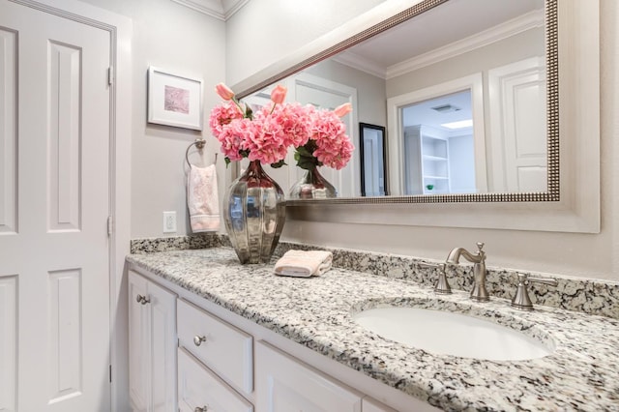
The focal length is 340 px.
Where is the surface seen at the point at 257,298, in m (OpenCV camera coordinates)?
(-0.13, 0.23, 0.85)

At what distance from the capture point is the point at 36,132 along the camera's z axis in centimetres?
145

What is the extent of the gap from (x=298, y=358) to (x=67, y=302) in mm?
1364

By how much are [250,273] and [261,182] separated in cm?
38

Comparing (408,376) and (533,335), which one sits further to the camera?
(533,335)

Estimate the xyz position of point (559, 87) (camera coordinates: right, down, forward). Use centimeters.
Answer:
(55, -26, 75)

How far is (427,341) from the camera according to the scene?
2.64ft

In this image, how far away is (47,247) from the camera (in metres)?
1.47

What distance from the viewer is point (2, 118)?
54.6 inches

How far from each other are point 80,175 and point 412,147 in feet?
4.74

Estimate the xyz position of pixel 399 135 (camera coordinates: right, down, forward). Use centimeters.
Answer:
(29, -23, 110)

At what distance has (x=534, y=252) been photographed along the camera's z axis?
814 millimetres

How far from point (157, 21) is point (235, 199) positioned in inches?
45.3

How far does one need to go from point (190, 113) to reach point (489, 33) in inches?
58.4

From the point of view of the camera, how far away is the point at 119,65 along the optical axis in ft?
5.38

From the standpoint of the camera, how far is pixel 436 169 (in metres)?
1.00

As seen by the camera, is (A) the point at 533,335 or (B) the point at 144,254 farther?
(B) the point at 144,254

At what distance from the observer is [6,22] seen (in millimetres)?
1398

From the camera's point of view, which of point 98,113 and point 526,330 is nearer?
point 526,330

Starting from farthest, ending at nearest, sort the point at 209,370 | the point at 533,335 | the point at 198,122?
the point at 198,122 > the point at 209,370 > the point at 533,335

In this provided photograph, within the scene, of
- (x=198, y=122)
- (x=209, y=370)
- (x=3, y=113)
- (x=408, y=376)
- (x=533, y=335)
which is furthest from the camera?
(x=198, y=122)

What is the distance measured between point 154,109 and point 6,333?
116 centimetres

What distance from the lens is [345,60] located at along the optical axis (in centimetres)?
129
